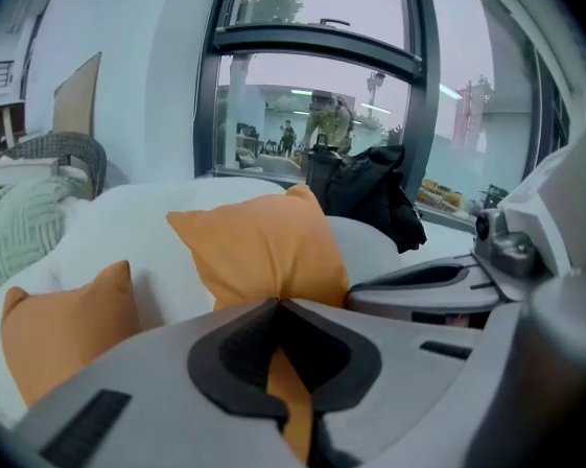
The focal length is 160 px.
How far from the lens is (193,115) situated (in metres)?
0.44

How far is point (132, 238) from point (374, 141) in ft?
2.82

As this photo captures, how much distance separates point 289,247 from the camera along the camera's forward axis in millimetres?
125

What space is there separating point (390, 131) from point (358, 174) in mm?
464

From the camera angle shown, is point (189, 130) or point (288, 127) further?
point (288, 127)

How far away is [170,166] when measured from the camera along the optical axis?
1.369ft

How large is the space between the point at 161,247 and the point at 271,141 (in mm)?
671

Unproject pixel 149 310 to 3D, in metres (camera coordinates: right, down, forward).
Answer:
(-0.183, 0.105, 0.148)

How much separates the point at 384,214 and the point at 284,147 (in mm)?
557

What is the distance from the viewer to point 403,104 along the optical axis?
497 millimetres

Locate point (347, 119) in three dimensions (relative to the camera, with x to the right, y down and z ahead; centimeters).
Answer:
(24.7, -49.3, 57.6)

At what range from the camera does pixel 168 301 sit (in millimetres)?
169

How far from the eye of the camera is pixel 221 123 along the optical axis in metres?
0.62

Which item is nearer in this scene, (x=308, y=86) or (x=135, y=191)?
(x=135, y=191)

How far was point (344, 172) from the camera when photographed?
0.39 m

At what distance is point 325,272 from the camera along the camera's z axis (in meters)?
0.13

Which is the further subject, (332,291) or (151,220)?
(151,220)

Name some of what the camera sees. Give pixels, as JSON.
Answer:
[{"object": "held cushion", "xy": [260, 247]}]
